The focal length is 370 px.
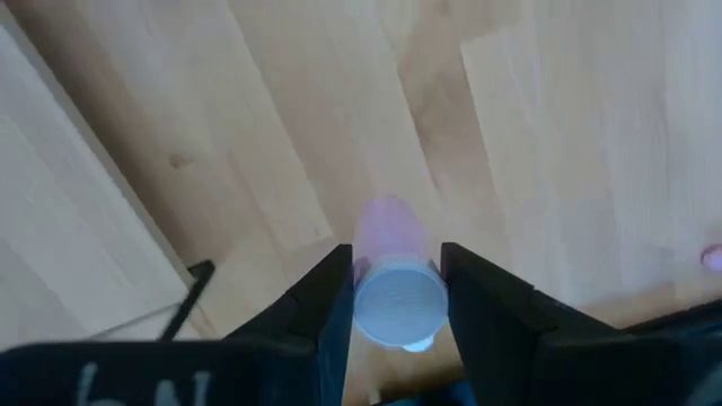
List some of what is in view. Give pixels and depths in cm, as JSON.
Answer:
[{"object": "pale cap", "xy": [395, 296], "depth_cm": 9.5}]

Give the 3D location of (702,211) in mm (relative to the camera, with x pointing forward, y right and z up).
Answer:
(319, 304, -9)

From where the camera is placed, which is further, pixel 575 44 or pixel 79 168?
pixel 575 44

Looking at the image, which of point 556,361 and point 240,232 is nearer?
point 556,361

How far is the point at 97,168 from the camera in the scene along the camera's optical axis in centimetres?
23.8

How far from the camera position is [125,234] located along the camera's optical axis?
0.839 feet

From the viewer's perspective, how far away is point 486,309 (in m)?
0.075

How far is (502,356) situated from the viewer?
6.9 centimetres

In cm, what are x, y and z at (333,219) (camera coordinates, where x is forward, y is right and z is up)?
(30.7, -2.2, -1.5)

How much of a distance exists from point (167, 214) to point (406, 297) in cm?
26.6

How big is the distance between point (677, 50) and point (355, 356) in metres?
0.372

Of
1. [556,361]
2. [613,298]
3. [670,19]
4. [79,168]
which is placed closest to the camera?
[556,361]

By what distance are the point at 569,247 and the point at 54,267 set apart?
417mm

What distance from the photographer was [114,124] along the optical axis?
271mm

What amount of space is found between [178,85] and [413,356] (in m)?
0.321

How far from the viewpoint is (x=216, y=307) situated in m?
0.335

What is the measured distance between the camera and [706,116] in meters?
0.288

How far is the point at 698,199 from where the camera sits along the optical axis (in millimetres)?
314
